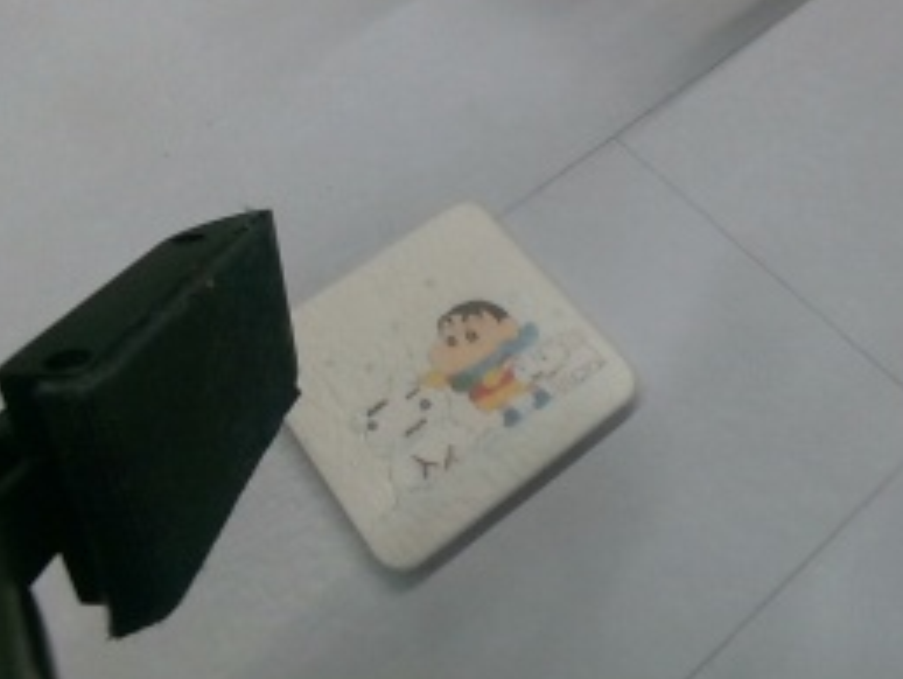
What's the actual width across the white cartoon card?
around 5.7 cm
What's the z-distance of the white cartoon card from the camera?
around 14.5 cm
